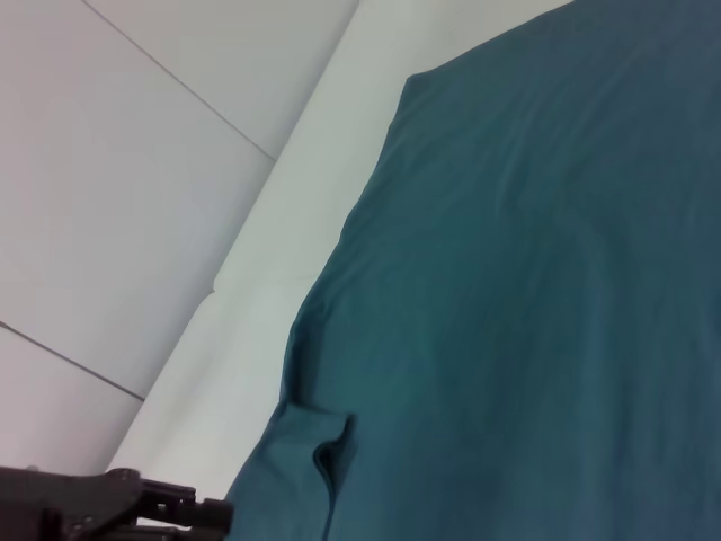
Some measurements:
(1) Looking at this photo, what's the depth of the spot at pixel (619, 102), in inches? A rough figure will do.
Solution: 20
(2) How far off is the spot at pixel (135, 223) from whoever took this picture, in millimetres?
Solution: 857
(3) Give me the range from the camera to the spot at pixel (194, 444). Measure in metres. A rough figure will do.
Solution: 0.69
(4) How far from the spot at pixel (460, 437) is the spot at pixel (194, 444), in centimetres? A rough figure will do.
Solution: 35
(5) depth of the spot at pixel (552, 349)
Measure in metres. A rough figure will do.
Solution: 0.42
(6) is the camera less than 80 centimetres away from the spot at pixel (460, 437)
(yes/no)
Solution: yes
